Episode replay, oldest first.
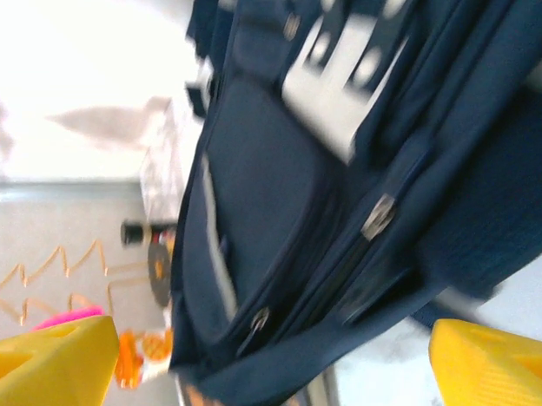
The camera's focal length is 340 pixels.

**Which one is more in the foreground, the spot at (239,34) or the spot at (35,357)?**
The spot at (35,357)

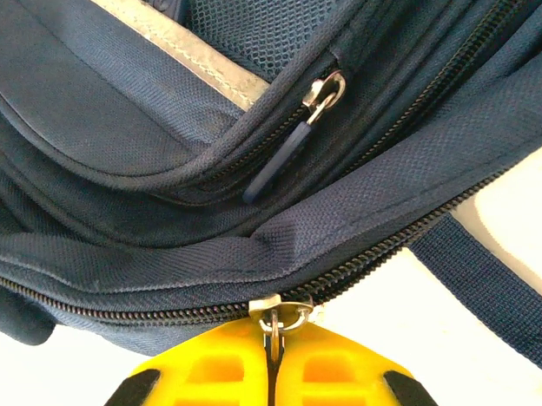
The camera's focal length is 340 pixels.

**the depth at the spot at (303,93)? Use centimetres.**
Roughly 8.5 cm

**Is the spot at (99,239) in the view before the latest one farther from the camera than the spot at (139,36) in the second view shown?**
Yes

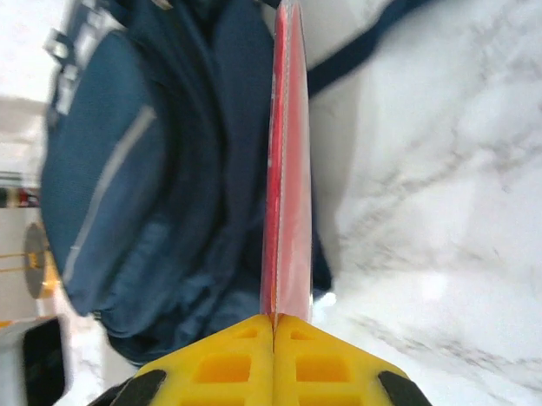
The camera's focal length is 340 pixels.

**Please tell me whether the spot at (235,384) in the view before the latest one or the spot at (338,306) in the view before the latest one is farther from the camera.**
The spot at (338,306) in the view before the latest one

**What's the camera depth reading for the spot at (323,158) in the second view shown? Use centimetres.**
Roughly 9.5 cm

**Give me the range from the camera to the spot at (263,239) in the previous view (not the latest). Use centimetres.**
Roughly 8.0 cm

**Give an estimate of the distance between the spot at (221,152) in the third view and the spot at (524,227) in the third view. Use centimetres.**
Roughly 17.9 cm

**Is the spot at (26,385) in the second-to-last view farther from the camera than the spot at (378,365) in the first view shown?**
No

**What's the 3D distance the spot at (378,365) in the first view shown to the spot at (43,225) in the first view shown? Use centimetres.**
Roughly 76.7 cm

